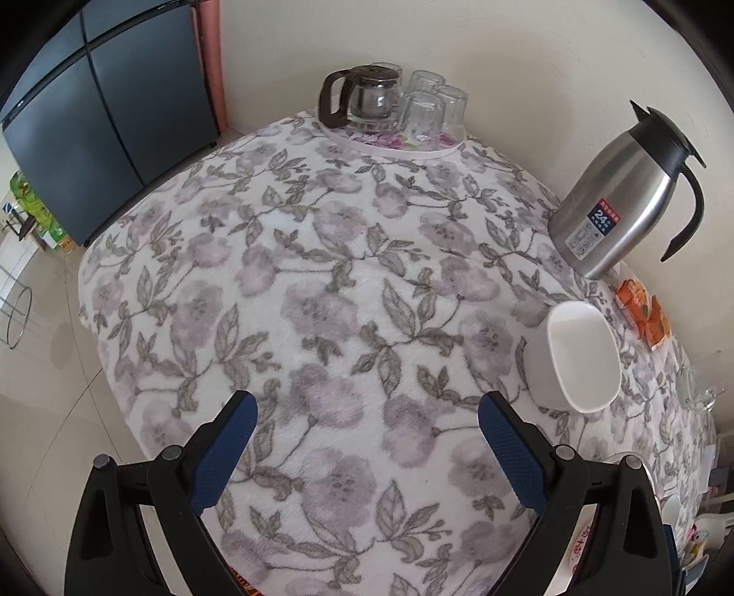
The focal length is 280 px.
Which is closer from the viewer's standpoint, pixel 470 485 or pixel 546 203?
pixel 470 485

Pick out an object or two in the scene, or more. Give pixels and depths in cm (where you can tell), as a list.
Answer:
- glass teapot (363, 96)
- steel thermos (615, 202)
- square white bowl (576, 358): 26.4 cm
- floral tablecloth (321, 284): 27.7 cm

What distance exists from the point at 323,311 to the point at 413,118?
1.065ft

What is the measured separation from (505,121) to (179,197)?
57.9cm

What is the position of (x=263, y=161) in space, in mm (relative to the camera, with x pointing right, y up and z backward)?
(-155, 232, -358)

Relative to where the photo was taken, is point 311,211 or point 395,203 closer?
point 311,211

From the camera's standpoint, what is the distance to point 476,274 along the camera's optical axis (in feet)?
0.939

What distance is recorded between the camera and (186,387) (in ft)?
0.728

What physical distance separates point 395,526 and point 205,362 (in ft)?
0.747

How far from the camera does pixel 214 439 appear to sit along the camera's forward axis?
0.247ft

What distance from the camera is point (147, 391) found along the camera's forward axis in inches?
8.40

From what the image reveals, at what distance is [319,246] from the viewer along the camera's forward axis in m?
0.296

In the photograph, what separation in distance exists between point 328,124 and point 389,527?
1.747 feet

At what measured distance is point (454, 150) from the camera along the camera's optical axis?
1.316 ft

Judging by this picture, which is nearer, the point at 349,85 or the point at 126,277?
the point at 126,277

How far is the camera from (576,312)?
23.5cm

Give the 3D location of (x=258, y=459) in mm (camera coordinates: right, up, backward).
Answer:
(-91, -123, -205)

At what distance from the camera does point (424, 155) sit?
0.379 metres
